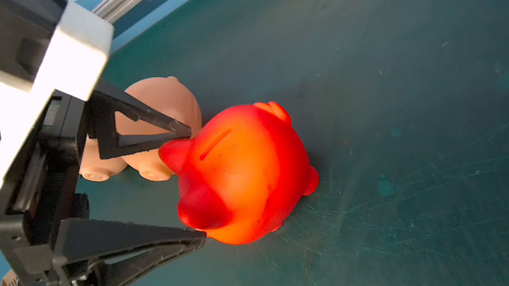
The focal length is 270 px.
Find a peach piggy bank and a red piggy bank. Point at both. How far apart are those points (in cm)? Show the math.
Peach piggy bank: at (164, 94), depth ≈ 32.2 cm
Red piggy bank: at (242, 169), depth ≈ 20.2 cm
Gap across the image ≈ 12.6 cm
Depth gap = 32.2 - 20.2 = 12.0 cm
Total distance = sqrt(gap across the image^2 + depth gap^2) = sqrt(12.6^2 + 12.0^2) = 17.4 cm
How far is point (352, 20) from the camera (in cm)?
30.3
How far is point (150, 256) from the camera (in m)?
0.184
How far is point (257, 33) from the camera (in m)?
0.391
